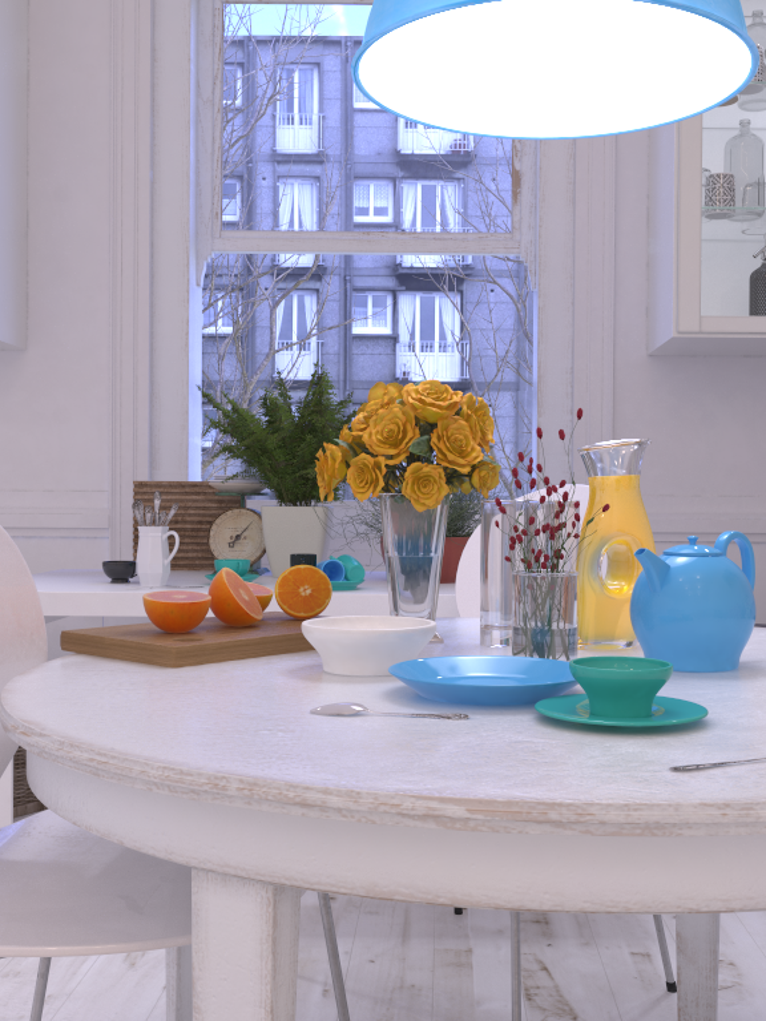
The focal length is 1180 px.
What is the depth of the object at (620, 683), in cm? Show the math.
Edges: (571, 671), (672, 671)
Physical span ≈ 8.6 cm
Apparent span = 672 − 571 = 101 px
Distance = focal length × physical span / apparent span = 1180 × 8.6 / 101 = 100.5 cm
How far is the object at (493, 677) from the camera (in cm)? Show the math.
Edges: (391, 674), (572, 674)
Physical span ≈ 17.4 cm
Apparent span = 572 − 391 = 181 px
Distance = focal length × physical span / apparent span = 1180 × 17.4 / 181 = 113.4 cm
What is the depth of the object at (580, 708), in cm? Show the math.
Edges: (535, 708), (707, 713)
Physical span ≈ 14.7 cm
Apparent span = √((707 − 535)² + (713 − 708)²) = 172 px
Distance = focal length × physical span / apparent span = 1180 × 14.7 / 172 = 100.8 cm
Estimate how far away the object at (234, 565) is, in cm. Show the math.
Edges: (207, 574), (257, 577)
Physical span ≈ 11.2 cm
Apparent span = √((257 − 207)² + (577 − 574)²) = 50 px
Distance = focal length × physical span / apparent span = 1180 × 11.2 / 50 = 264.3 cm
